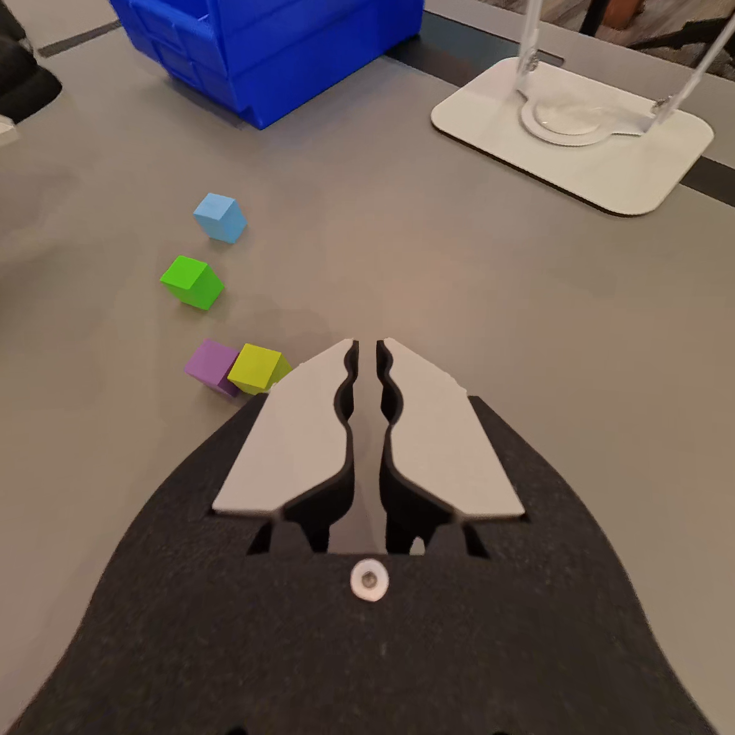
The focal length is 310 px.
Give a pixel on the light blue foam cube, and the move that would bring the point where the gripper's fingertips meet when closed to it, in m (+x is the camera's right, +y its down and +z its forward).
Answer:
(220, 217), offset (-0.116, -0.107, 0.099)

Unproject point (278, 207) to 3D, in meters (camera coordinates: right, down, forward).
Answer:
(-0.081, -0.145, 0.280)

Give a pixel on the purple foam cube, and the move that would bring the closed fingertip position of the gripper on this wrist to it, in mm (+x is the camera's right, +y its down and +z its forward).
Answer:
[208, 364], offset (-98, 8, 47)

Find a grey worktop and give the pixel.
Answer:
(477, 298)

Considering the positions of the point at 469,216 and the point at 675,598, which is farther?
the point at 469,216

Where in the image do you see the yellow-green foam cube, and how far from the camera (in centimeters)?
(256, 368), 18.7 centimeters

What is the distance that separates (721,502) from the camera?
16.9 centimetres

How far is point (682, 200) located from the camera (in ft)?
0.850

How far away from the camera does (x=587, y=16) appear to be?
1.291 m

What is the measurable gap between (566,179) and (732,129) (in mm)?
181

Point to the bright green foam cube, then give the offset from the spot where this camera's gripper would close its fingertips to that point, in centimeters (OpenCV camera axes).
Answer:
(192,282), offset (-12.3, -4.9, 7.3)

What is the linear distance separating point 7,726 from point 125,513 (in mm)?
95

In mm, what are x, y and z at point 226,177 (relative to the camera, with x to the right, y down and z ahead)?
(-137, -185, 299)

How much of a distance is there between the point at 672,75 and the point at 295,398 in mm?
531

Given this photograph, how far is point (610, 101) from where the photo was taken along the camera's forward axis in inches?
12.22

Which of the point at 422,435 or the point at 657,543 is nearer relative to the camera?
the point at 422,435

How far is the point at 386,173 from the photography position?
0.291 metres

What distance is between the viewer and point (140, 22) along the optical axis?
302mm

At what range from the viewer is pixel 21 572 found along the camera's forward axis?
0.171 m

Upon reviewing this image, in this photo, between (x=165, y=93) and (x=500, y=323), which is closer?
(x=500, y=323)

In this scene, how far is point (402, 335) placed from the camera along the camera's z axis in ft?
0.725

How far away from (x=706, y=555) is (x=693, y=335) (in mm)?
137
